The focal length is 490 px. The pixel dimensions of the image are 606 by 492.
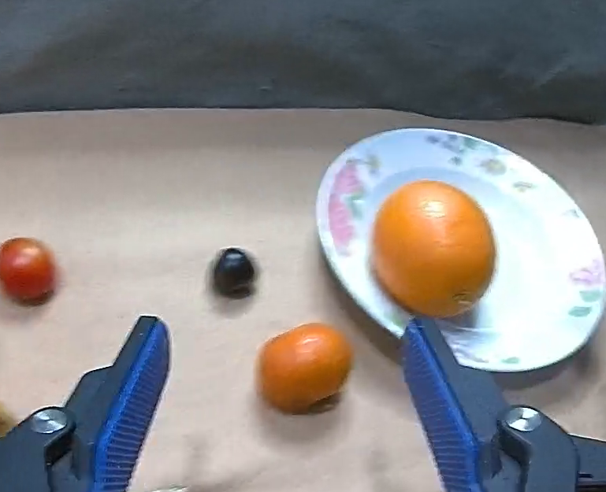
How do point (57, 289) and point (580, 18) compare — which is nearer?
point (57, 289)

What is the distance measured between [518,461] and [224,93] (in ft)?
1.051

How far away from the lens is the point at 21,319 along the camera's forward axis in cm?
20.6

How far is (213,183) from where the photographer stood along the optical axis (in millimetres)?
292

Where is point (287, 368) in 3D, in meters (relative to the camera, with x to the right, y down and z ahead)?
(-0.006, 0.050, 0.191)

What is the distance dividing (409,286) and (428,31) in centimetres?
21.3

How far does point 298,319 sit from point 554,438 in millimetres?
178

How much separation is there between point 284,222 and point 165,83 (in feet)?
0.452

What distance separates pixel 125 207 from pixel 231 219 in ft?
0.203

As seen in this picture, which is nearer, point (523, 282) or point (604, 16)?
point (523, 282)

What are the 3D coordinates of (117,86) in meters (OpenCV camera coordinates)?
(-0.131, -0.111, 0.311)

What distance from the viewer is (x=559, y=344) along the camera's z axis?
0.731 feet

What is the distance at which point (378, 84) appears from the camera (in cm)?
36.3

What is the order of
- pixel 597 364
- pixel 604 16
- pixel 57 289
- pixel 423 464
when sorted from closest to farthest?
1. pixel 423 464
2. pixel 57 289
3. pixel 597 364
4. pixel 604 16

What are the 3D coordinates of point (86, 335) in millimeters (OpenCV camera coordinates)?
(-102, 44, 211)

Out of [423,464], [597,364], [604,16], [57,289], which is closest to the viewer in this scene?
[423,464]

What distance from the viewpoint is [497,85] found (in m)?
0.385

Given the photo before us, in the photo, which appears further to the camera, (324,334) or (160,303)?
(160,303)

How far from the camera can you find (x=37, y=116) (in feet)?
0.982

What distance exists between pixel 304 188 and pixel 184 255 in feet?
0.302

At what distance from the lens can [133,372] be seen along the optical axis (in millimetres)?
91

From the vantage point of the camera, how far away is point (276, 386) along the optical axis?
0.194 m

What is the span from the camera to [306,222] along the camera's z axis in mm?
286
